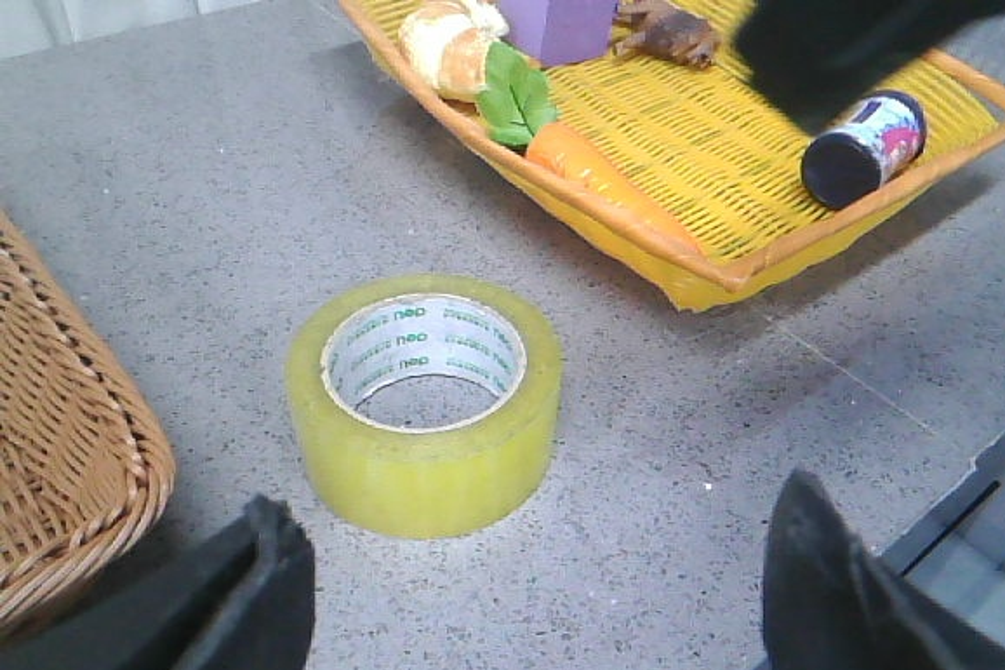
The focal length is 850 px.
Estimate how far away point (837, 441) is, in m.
0.390
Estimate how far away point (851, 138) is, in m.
0.477
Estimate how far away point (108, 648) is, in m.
0.074
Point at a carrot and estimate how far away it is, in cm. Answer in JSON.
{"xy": [599, 173], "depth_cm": 46.7}
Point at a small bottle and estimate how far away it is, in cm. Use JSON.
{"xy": [863, 148], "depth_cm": 47.5}
